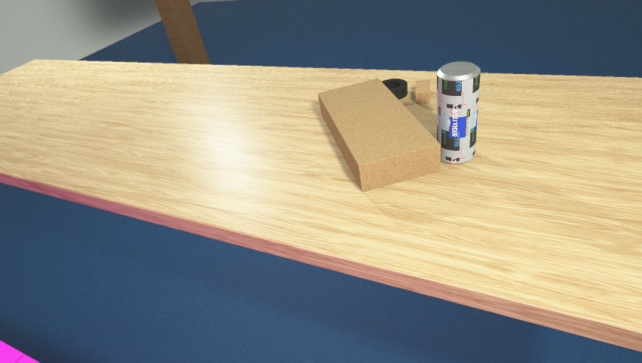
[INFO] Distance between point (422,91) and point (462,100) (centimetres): 22.1
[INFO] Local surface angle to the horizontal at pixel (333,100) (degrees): 0
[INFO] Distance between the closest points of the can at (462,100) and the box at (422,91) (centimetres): 14.5
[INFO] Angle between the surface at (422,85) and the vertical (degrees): 90
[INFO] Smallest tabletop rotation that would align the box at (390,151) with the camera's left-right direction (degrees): 77
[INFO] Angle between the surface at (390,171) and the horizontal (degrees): 90
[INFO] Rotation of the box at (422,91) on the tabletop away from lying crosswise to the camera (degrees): 78
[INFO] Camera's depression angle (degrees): 36
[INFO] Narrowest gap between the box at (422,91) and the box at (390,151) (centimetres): 5.0
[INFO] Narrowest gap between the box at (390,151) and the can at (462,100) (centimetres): 1.0
